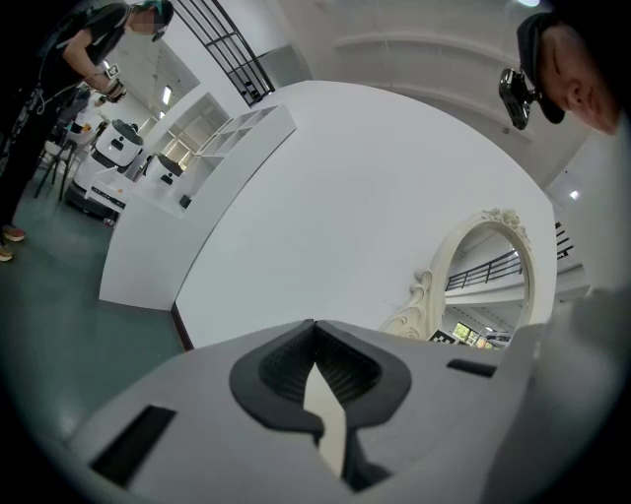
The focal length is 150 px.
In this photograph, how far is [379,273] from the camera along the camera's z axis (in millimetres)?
535

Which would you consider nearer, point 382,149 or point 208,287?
point 382,149

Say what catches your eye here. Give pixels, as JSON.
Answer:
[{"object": "person", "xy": [89, 49]}]

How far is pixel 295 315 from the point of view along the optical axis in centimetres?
58.9

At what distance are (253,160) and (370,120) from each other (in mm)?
930

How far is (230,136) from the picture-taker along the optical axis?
1.085 m

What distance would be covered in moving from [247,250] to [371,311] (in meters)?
0.690

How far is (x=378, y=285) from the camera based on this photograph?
0.522m

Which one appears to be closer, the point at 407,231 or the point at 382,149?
the point at 407,231

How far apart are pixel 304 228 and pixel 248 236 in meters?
0.355

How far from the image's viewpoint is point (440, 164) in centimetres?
57.6

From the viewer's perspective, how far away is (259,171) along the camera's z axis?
3.378 feet

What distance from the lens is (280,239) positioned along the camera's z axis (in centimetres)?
74.2

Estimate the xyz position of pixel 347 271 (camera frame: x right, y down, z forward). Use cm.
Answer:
(12.7, 8.5, 57.9)

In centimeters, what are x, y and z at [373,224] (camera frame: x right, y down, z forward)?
(24.5, -10.6, 60.4)

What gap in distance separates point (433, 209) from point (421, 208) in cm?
5.3

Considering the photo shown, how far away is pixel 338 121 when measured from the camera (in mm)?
965

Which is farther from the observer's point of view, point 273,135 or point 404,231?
point 273,135
